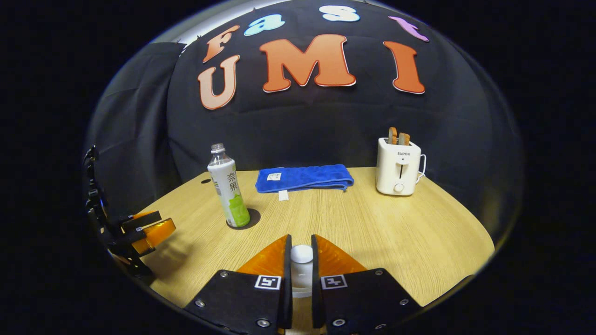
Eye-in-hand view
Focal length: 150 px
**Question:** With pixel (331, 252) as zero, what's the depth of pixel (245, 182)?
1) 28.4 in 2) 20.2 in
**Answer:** 2

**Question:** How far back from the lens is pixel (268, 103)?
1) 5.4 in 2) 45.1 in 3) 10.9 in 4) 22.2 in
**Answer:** 4

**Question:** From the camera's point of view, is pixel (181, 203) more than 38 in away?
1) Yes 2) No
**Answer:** 2

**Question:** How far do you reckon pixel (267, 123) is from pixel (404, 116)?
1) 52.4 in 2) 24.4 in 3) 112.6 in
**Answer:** 2

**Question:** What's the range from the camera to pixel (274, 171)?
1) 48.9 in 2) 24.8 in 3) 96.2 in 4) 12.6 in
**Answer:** 2

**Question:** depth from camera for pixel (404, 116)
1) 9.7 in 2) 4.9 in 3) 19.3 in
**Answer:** 3

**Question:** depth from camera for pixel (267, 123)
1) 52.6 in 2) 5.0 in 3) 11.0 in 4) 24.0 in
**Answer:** 4

